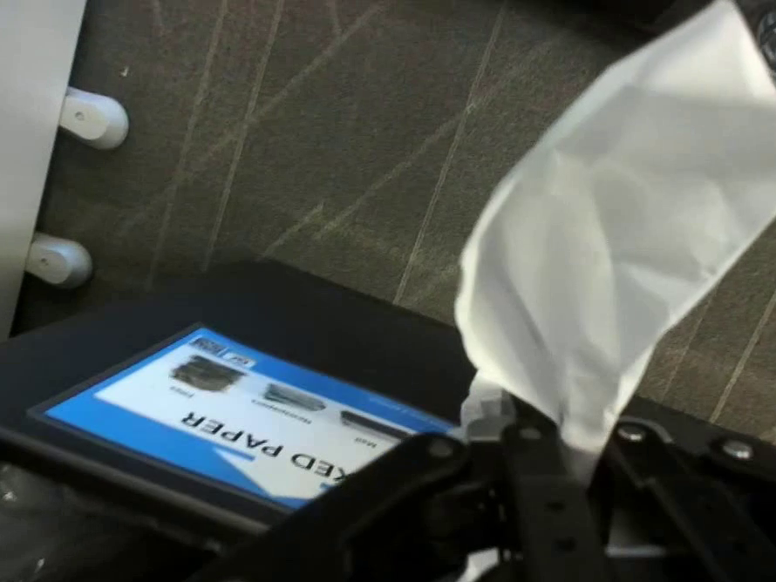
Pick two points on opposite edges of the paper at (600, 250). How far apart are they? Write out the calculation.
Actual size ≈ 9.5 cm
Edge pixels: (480, 407), (756, 48)
Apparent size = sqrt((756 - 480)^2 + (407 - 48)^2) = 453 px
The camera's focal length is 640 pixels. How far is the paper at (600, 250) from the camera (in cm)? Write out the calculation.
Depth = focal length * actual size / apparent size = 640 * 9.5 / 453 = 13.4 cm
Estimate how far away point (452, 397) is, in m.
0.646
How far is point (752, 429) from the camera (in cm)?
100.2
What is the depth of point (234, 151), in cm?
96.7
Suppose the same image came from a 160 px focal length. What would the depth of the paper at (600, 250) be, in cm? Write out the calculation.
Depth = focal length * actual size / apparent size = 160 * 9.5 / 453 = 3.4 cm
